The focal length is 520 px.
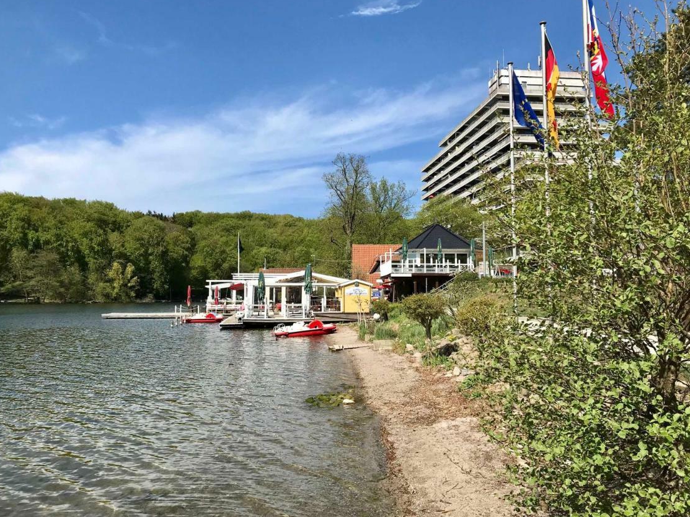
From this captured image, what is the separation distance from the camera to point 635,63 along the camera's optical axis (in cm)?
477

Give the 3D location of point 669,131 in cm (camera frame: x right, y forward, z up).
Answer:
(252, 409, 99)

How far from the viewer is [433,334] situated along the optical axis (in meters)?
22.5

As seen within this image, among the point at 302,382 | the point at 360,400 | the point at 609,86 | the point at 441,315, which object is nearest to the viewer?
the point at 609,86

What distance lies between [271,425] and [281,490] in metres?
3.86

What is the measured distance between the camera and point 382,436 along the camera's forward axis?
11304mm

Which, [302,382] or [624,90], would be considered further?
[302,382]

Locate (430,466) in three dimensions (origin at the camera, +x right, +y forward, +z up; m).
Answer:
(1.47, 9.07, -3.58)

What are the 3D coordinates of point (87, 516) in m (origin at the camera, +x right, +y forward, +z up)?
(-3.83, 7.78, -3.83)

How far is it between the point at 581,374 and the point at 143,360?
75.3 feet

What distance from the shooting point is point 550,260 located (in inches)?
173

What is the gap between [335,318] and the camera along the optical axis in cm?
3991

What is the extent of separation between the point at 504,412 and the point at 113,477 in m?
7.54

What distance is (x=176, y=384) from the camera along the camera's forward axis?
17.8 meters

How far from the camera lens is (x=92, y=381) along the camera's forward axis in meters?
18.4

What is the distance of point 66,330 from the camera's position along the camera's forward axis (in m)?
38.7

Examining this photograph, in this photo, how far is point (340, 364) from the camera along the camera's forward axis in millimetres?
21503

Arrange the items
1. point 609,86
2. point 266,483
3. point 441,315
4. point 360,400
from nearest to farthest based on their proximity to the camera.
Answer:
point 609,86, point 266,483, point 360,400, point 441,315

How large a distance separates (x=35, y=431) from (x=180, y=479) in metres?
5.34

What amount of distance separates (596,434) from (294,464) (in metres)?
7.09

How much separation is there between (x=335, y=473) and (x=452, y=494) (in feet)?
7.63

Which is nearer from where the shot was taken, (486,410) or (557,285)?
(557,285)

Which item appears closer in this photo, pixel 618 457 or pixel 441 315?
pixel 618 457
